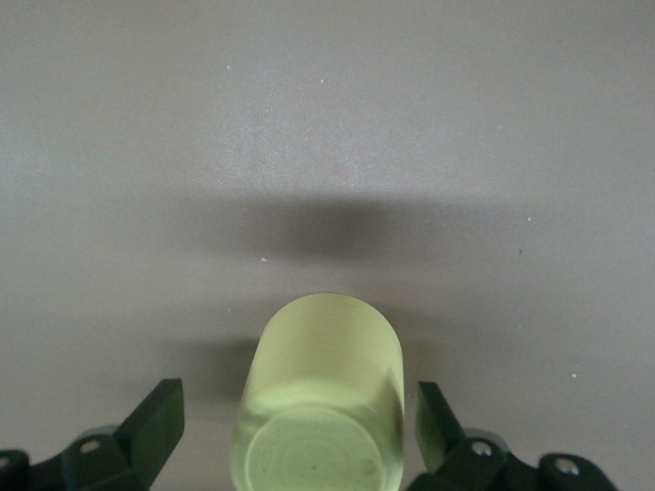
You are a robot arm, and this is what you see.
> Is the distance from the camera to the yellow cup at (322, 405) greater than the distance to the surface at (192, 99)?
No
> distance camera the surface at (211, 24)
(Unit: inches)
Its depth is about 7.4in.
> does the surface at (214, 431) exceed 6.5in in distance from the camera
Yes
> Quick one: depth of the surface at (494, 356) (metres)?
I'd estimate 0.199m.
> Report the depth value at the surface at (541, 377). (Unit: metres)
Roughly 0.199m.
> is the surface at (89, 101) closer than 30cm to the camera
Yes
